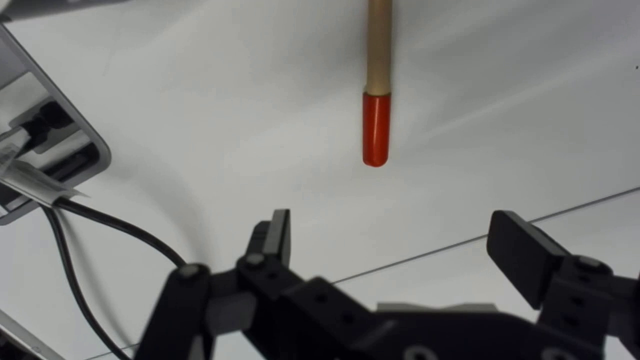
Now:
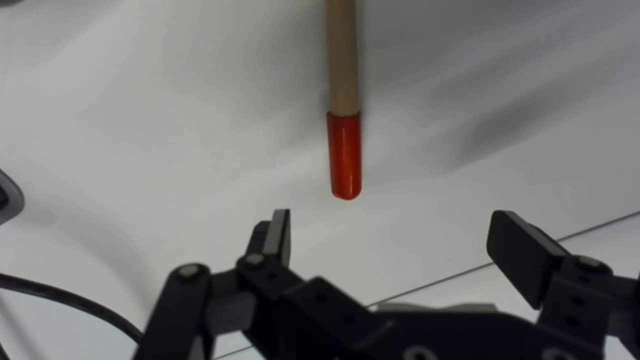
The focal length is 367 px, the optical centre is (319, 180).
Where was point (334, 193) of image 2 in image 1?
[364, 161]
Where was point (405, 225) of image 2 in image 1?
[424, 193]
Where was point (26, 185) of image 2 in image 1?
[113, 145]
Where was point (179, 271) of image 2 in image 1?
on the gripper
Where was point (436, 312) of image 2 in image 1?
on the gripper
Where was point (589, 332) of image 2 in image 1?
on the gripper
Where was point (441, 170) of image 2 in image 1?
[457, 145]
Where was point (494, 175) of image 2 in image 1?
[503, 152]
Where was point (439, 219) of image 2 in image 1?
[453, 189]
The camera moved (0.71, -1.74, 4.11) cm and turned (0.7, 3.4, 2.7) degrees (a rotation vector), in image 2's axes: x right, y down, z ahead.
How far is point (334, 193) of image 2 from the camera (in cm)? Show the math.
Same point in image 1: (364, 161)
Lens distortion: small
Corrected for the turn = (364, 161) rotated by (-0.7, -3.4, -2.7) degrees = (341, 164)
Shift in y = 164 - 193 = -29 px
Pixels from centre = 164 - 180 = -16 px
Depth = (focal length * move down - pixels from centre * move ahead) / shift = (367 * (-1.74) - (-16) * 4.11) / (-29) = (-638.58 - (-65.76)) / (-29) = -572.82 / (-29) = 19.8 cm
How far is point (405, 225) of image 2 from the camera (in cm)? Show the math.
Same point in image 1: (424, 193)
Lens distortion: small
Corrected for the turn = (424, 193) rotated by (-0.7, -3.4, -2.7) degrees = (401, 193)
Shift in y = 193 - 225 = -32 px
Pixels from centre = 193 - 180 = 13 px
Depth = (focal length * move down - pixels from centre * move ahead) / shift = (367 * (-1.74) - 13 * 4.11) / (-32) = (-638.58 - 53.43) / (-32) = -692.01 / (-32) = 21.6 cm
